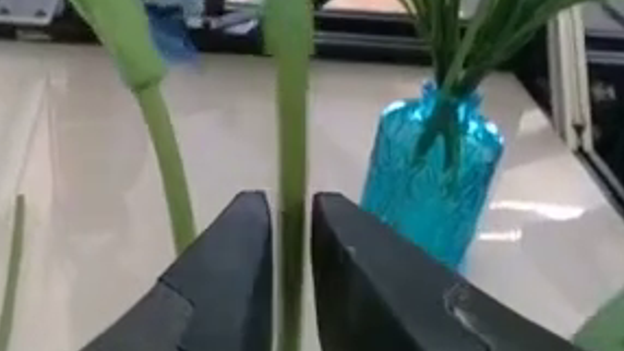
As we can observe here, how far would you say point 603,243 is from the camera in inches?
18.06

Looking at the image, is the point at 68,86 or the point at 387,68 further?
the point at 387,68

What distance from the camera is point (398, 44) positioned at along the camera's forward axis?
601 mm

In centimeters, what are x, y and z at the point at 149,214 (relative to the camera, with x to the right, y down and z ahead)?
(-9.5, 2.3, 40.8)

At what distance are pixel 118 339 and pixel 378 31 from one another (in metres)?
0.575

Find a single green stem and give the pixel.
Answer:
(291,142)

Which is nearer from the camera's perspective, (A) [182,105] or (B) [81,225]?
(B) [81,225]

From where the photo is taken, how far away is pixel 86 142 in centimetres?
45.3

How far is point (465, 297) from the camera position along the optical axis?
0.075 m

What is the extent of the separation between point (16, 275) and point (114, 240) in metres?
0.056

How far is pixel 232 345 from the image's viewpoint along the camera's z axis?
2.49 inches

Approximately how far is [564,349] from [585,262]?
40.0cm

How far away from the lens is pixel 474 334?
68 millimetres

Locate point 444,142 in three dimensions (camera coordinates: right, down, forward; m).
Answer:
(0.065, -0.017, 0.366)

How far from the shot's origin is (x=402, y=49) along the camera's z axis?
23.64 inches

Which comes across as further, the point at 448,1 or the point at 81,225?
the point at 81,225

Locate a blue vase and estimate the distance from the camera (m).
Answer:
[437, 177], 0.373 m

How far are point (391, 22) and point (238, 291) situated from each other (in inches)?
22.80

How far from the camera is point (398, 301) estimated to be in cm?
7.3
